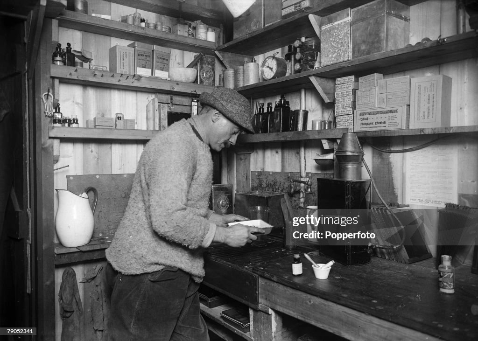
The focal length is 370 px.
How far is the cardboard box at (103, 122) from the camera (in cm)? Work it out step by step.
Endpoints: (93, 121), (114, 122)
Actual size ≈ 14.6 cm
Size in pixels = √((114 - 93)² + (122 - 121)²) = 21 px
Distance = focal length · actual size / size in pixels = 370 · 14.6 / 21 = 257.2 cm
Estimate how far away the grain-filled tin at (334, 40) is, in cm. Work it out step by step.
Endpoints: (336, 12), (337, 63)
Actual size ≈ 30.4 cm
Size in pixels = √((337 - 336)² + (63 - 12)²) = 51 px
Distance = focal length · actual size / size in pixels = 370 · 30.4 / 51 = 220.5 cm
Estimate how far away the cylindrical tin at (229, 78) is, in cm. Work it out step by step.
Endpoints: (229, 68), (229, 88)
Actual size ≈ 16.9 cm
Size in pixels = 88 - 68 = 20 px
Distance = focal length · actual size / size in pixels = 370 · 16.9 / 20 = 312.6 cm
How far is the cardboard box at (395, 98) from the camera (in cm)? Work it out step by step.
Endpoints: (377, 101), (409, 97)
Actual size ≈ 16.8 cm
Size in pixels = √((409 - 377)² + (101 - 97)²) = 32 px
Distance = focal length · actual size / size in pixels = 370 · 16.8 / 32 = 194.2 cm
